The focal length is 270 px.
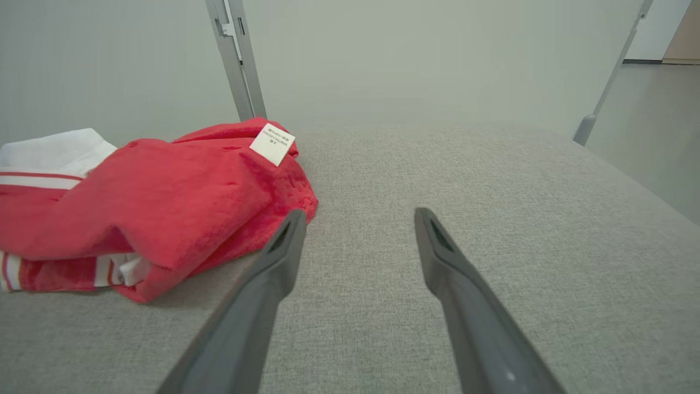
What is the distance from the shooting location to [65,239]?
0.535ft

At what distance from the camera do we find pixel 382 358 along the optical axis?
6.00 inches

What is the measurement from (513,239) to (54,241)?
1.076 feet

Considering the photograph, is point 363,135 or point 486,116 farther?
point 486,116

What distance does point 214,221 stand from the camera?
168 millimetres

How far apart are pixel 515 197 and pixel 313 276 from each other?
21.0 centimetres

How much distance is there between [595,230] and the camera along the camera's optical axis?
22.9 cm

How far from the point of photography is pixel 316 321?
0.169 m

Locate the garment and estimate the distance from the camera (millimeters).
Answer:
(165,185), 174 millimeters

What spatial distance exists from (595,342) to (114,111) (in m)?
1.003

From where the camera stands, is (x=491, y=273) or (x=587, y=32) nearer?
(x=491, y=273)

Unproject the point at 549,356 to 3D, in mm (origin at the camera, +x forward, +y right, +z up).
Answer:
(152, 118, -93)

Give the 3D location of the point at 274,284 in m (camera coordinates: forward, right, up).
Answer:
(0.078, -0.021, -0.026)

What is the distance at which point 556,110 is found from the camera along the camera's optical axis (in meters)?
0.766

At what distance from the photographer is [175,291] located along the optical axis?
187mm

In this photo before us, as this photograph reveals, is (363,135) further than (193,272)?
Yes

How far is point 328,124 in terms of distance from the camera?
752 millimetres

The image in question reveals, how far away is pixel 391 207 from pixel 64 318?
0.837 ft
